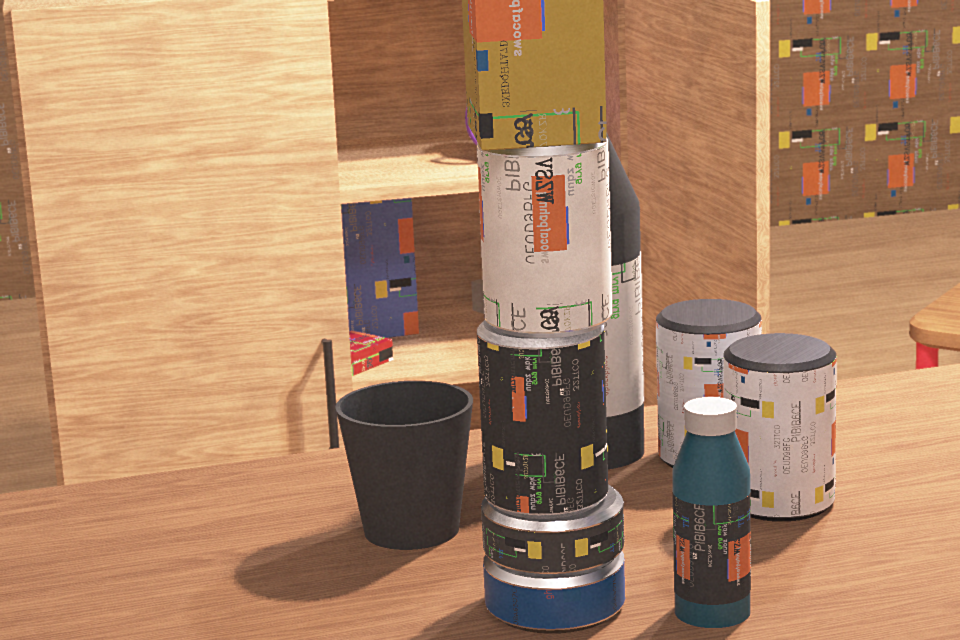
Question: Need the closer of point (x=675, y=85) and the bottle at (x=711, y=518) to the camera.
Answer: The bottle at (x=711, y=518).

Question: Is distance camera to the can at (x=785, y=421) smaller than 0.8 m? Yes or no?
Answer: No.

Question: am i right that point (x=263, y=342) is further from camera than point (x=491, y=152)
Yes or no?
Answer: Yes.

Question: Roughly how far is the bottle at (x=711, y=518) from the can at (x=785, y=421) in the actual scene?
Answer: Approx. 0.16 m.

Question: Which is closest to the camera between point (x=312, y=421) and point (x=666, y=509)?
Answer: Point (x=666, y=509).

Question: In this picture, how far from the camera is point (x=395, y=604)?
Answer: Approx. 1.20 m.

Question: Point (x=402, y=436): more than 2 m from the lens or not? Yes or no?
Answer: No.

